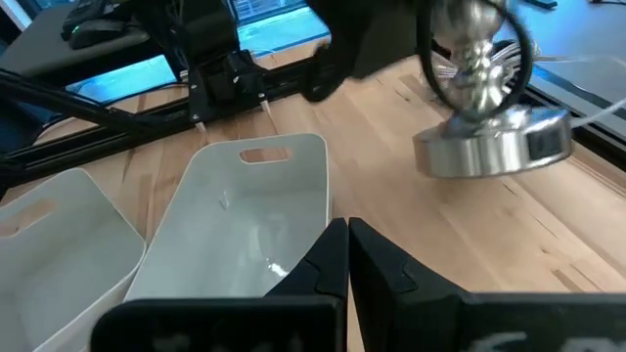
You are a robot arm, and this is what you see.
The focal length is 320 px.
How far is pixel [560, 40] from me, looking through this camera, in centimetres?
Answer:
About 217.3 centimetres.
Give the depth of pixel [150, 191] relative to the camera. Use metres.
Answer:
Close to 0.418 metres.
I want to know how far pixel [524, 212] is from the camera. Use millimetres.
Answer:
It's about 301 millimetres away.
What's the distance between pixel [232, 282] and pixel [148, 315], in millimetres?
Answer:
About 291 millimetres.
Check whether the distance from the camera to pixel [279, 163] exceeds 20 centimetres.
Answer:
yep
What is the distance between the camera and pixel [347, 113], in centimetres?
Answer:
Looks like 46.1 centimetres.
